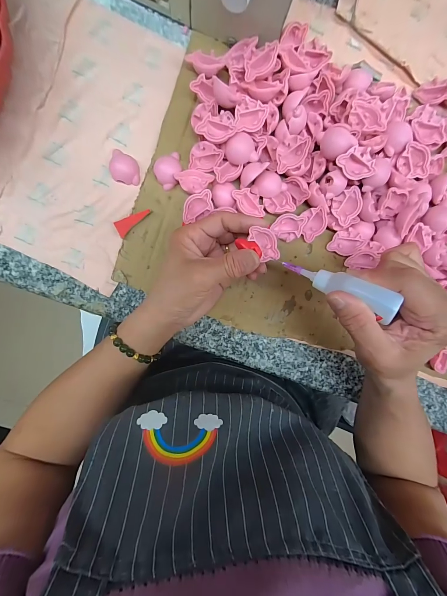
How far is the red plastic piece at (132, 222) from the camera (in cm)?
27.8
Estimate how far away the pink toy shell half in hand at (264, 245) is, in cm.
23.9
